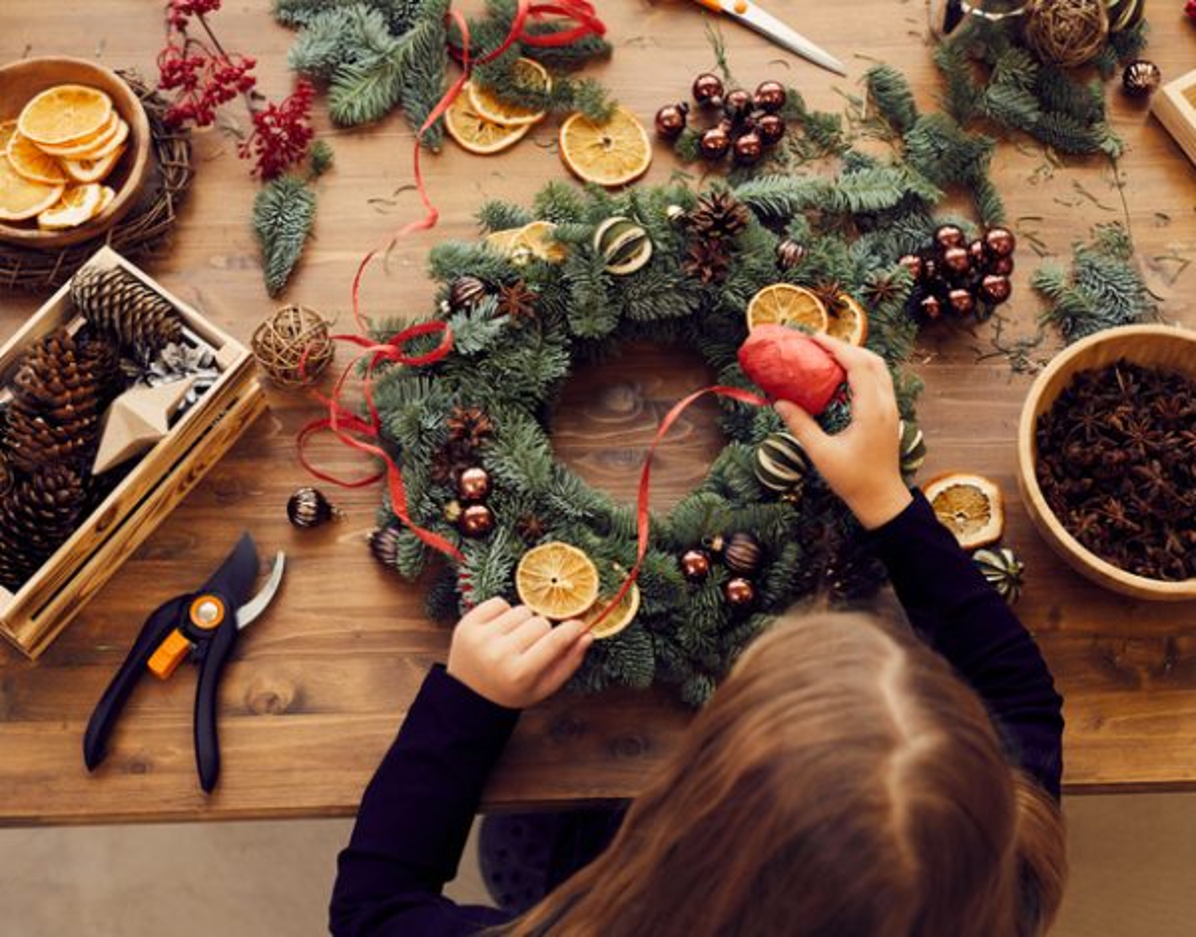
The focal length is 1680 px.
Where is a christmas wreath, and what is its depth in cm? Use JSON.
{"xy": [652, 298], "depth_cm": 120.3}
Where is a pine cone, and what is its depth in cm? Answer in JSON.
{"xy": [126, 310], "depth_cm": 117.0}
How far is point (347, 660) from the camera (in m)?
1.19
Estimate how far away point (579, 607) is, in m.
1.14
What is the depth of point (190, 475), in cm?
121.6
